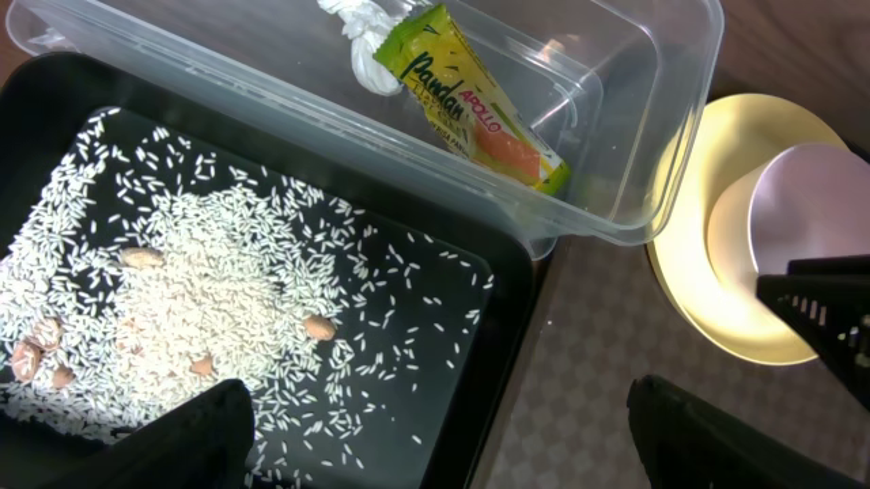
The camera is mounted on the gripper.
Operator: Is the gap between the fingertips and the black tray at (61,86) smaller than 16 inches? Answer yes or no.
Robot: yes
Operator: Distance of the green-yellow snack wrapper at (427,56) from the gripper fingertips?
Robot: 18.9 centimetres
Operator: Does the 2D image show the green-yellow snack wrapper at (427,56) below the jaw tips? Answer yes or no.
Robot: no
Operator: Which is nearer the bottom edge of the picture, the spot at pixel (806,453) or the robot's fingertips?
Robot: the spot at pixel (806,453)
